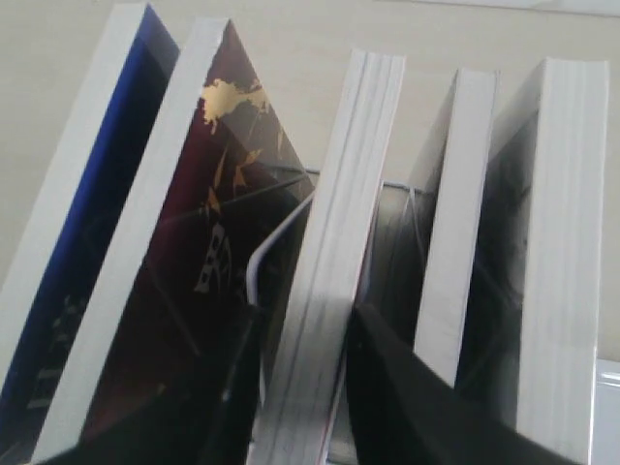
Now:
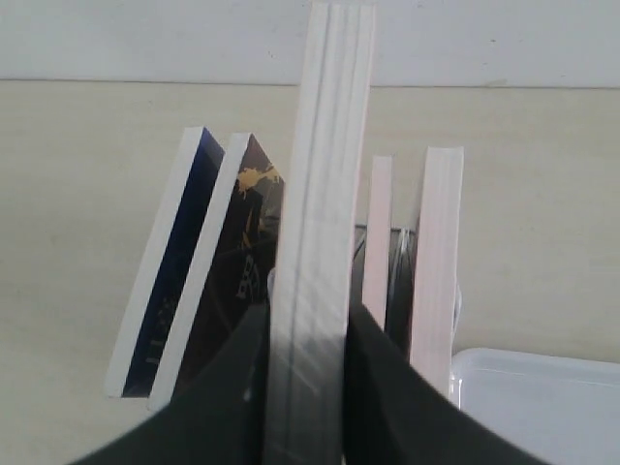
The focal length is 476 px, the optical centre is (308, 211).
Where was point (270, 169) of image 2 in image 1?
[257, 89]
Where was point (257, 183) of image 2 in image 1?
[235, 109]
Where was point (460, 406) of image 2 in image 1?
hidden
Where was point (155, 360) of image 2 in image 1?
[44, 402]
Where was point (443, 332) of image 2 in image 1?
[577, 399]
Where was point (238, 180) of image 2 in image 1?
[204, 100]
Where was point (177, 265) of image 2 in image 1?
[93, 240]
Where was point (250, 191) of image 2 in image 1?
[223, 121]
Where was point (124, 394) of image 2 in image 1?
out of view
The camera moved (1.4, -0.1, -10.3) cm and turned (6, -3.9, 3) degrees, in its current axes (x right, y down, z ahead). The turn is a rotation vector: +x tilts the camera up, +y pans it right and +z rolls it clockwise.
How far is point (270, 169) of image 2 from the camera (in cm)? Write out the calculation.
Match in image 1: (257, 89)
Lens distortion: small
With the camera's turn undone = (257, 89) rotated by (-6, 3.9, -3) degrees = (285, 143)
Parallax in y = 143 - 169 = -26 px
Pixels from centre = 143 - 211 = -68 px
Depth = (focal length · move down - pixels from centre · move ahead) / parallax = (476 · (-0.1) - (-68) · (-10.3)) / (-26) = (-47.6 - 700.4) / (-26) = -748 / (-26) = 28.8 cm
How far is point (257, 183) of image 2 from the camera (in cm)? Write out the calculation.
Match in image 1: (235, 109)
Lens distortion: small
With the camera's turn undone = (235, 109) rotated by (-6, 3.9, -3) degrees = (265, 164)
Parallax in y = 164 - 183 = -19 px
Pixels from centre = 164 - 211 = -47 px
Depth = (focal length · move down - pixels from centre · move ahead) / parallax = (476 · (-0.1) - (-47) · (-10.3)) / (-19) = (-47.6 - 484.1) / (-19) = -531.7 / (-19) = 28.0 cm
